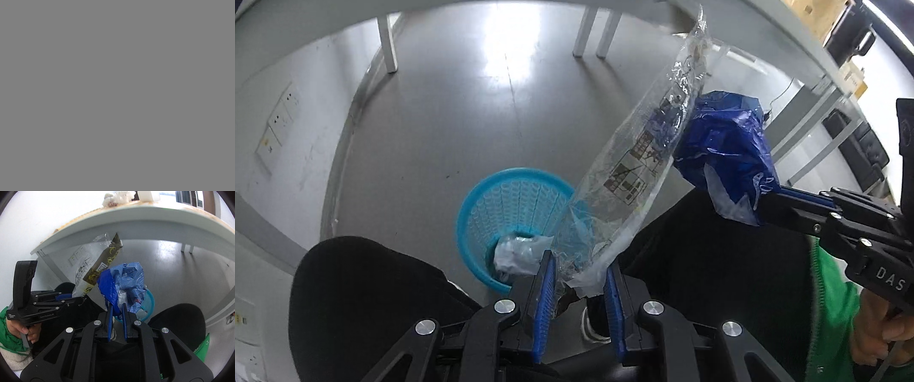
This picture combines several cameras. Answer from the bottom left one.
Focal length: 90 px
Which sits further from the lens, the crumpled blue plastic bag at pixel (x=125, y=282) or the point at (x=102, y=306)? point at (x=102, y=306)
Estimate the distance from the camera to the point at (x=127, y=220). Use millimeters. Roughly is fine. 119
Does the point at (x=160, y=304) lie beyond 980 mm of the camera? No.
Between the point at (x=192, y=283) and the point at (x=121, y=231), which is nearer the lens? point at (x=121, y=231)
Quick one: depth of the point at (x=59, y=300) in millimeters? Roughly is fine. 156
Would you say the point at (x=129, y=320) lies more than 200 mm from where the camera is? No.
